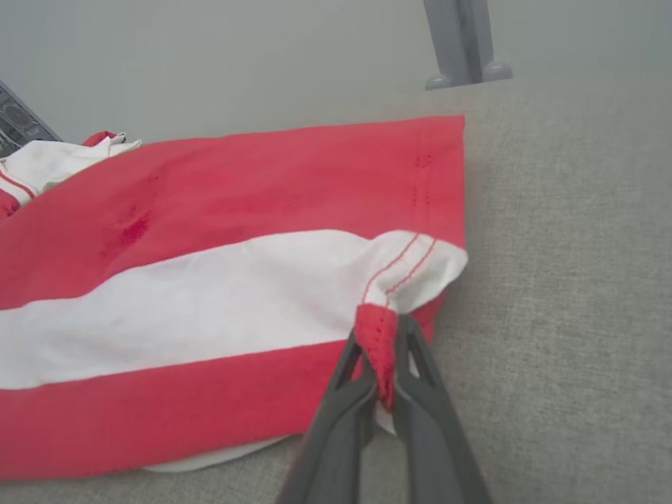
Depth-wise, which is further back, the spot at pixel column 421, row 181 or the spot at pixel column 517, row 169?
the spot at pixel column 517, row 169
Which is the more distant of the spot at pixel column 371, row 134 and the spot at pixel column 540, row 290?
the spot at pixel column 371, row 134
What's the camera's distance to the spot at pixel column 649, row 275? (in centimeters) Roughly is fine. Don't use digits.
eleven centimetres
